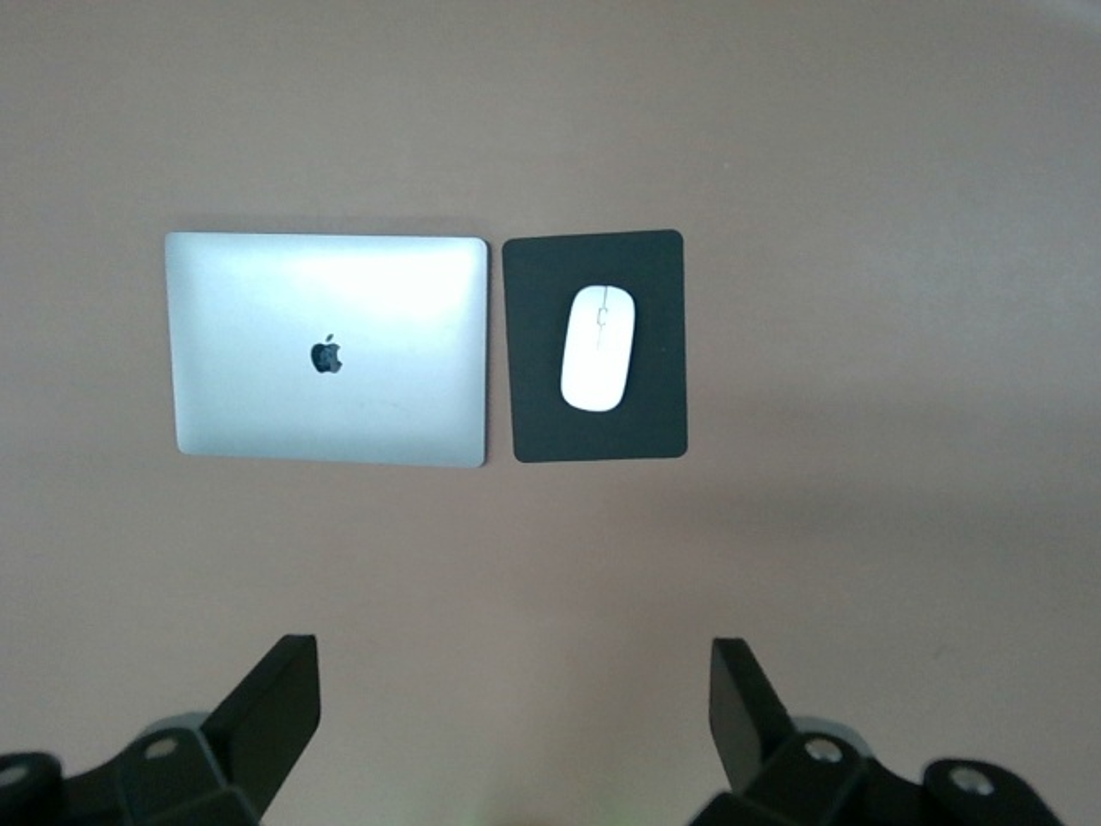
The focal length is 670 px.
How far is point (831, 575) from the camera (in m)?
0.640
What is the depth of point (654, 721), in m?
0.674
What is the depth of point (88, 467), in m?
0.662
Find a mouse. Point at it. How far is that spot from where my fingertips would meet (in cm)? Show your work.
Where the fingertips would meet: pixel (514, 672), depth ~ 16.4 cm
Mouse: pixel (602, 314), depth ~ 59.9 cm
Forward = object depth - fingertip depth = 59.9 - 16.4 = 43.5 cm
Right of the fingertips ~ 5.2 cm
Down from the fingertips ~ -15.8 cm
Total distance = sqrt(forward**2 + right**2 + down**2) = sqrt(43.5**2 + 5.2**2 + (-15.8)**2) = 46.6 cm
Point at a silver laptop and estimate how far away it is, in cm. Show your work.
Pixel: (334, 348)
Opposite edges: (170, 346), (485, 352)
Size in the image = sqrt((485 - 170)**2 + (352 - 346)**2) = 315 px
Actual size ~ 30.4 cm
Depth = focal length * actual size / size in the image = 670 * 30.4 / 315 = 64.7 cm
